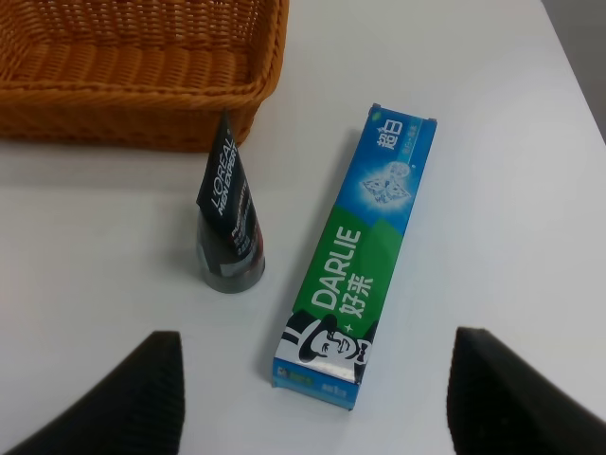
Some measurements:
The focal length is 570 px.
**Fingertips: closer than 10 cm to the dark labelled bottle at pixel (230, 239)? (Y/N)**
N

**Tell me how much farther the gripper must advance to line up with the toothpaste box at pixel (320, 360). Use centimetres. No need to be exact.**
Around 19 cm forward.

